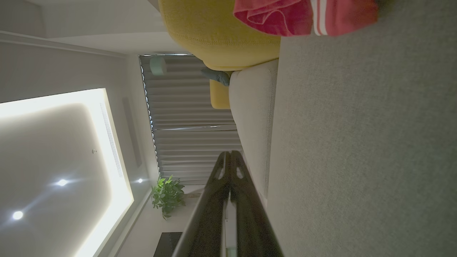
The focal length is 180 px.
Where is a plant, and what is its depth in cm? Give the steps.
Location: (167, 191)
Endpoints: (153, 205), (180, 184)
Apparent span = sqrt((180 - 153)**2 + (205 - 184)**2) = 34 px
Physical span ~ 66.1 cm
Distance = focal length * physical span / apparent span = 180 * 66.1 / 34 = 349.9 cm
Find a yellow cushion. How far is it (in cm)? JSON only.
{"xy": [232, 47], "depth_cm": 50.4}
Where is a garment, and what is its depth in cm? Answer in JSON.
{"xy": [284, 13], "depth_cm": 16.1}
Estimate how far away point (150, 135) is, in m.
3.841
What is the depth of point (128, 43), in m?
2.093
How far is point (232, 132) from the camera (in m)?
3.999
